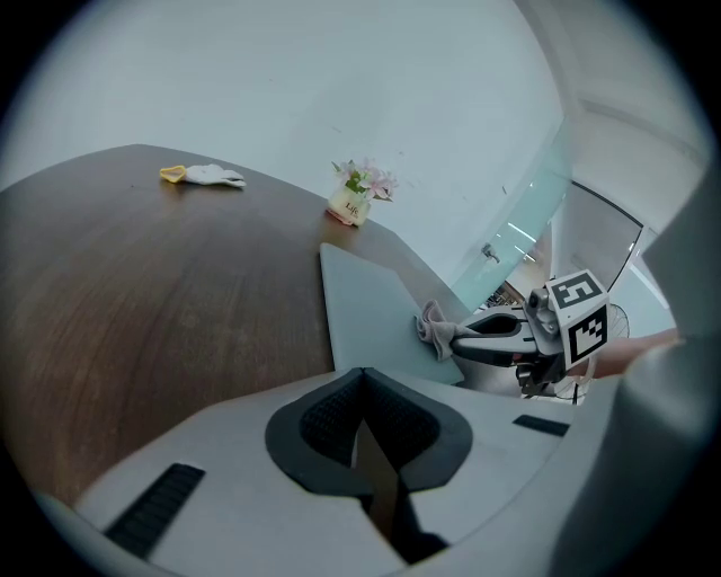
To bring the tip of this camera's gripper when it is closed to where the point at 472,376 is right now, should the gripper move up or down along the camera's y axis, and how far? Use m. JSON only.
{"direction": "down", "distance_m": 0.077}

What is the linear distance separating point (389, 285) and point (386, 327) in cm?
10.0

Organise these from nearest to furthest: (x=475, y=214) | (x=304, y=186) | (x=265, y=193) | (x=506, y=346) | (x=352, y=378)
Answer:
(x=352, y=378) → (x=506, y=346) → (x=265, y=193) → (x=304, y=186) → (x=475, y=214)

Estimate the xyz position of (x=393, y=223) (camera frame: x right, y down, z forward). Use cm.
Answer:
(15.5, -32.5, 82.0)

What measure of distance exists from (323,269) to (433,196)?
84.3cm

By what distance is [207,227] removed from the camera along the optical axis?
0.543 ft

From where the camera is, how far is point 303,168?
0.54 meters

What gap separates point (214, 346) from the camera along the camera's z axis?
90mm

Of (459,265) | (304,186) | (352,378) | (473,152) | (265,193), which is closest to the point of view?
(352,378)

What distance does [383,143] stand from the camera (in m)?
0.56

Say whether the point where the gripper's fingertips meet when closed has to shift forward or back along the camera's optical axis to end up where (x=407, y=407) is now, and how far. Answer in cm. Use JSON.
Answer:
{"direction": "back", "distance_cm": 4.5}

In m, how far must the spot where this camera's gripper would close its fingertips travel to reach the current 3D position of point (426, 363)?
0.10

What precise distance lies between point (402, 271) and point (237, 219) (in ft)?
1.17

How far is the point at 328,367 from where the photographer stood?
0.13 metres

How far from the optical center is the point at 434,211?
84.7 cm

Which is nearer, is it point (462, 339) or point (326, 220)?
point (462, 339)

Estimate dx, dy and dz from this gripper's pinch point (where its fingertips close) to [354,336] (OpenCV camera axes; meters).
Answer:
(-0.016, -0.009, 0.044)

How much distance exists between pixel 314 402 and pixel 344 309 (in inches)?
4.54

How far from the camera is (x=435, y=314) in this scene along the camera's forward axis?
20.8cm

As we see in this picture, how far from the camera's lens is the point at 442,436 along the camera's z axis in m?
0.04

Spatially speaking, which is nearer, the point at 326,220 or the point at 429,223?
the point at 326,220

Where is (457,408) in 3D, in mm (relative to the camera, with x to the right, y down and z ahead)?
(37, 47, 53)

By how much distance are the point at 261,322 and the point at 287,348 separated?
0.100ft

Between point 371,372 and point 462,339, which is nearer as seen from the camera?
point 371,372

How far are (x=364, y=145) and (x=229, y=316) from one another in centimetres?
73.4

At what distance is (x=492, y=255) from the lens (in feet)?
3.61

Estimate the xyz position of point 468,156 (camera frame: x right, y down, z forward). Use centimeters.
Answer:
(55.5, -69.9, 68.2)
